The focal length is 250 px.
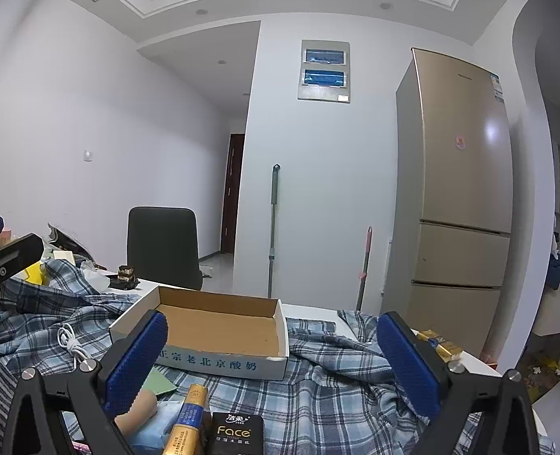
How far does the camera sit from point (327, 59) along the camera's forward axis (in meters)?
1.39

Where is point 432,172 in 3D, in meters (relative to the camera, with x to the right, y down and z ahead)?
(0.623, -0.232, 0.866)

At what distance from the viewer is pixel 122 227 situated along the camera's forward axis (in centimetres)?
204.6

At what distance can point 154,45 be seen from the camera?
5.524 ft

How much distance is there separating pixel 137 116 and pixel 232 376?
8.406 feet

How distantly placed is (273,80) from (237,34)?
31.22 inches

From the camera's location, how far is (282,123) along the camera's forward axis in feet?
4.86

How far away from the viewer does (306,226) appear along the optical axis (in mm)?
1484

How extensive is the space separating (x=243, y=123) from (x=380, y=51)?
10.924 feet

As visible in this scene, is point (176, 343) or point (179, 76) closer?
point (176, 343)

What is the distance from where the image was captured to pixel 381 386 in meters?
0.23

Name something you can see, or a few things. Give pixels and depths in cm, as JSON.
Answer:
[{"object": "empty box", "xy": [222, 331], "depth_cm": 38.0}, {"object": "plaid cloth", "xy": [332, 408], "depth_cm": 22.2}]

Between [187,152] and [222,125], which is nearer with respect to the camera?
[187,152]

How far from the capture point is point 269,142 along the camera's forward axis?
1504mm

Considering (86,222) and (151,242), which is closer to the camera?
(151,242)

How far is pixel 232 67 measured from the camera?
235.6 cm

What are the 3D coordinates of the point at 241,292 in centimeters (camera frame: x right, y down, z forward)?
(-24.7, 41.9, 157.2)

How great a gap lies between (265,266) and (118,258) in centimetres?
152.6
